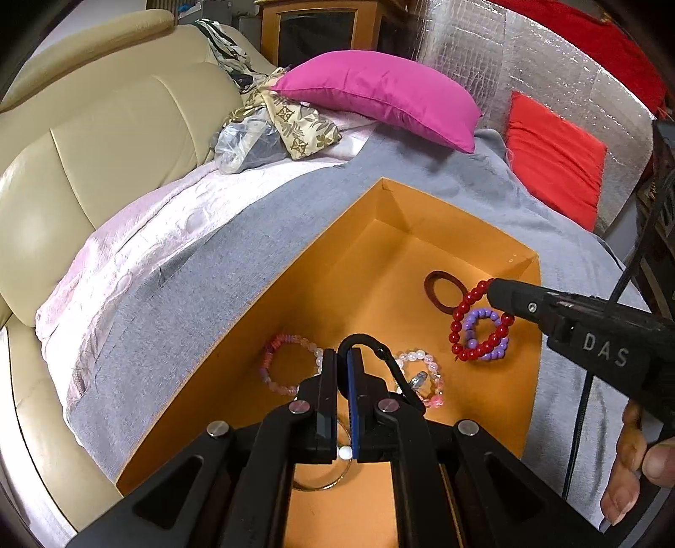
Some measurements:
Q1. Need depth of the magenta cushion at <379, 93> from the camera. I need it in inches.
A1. 13.1 in

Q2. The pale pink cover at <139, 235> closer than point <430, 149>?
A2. yes

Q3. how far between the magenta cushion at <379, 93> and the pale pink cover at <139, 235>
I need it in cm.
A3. 43.5 cm

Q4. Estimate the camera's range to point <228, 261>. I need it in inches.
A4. 10.3 in

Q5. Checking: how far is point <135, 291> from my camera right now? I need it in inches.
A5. 8.7 in

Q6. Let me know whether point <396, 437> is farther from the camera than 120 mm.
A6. no

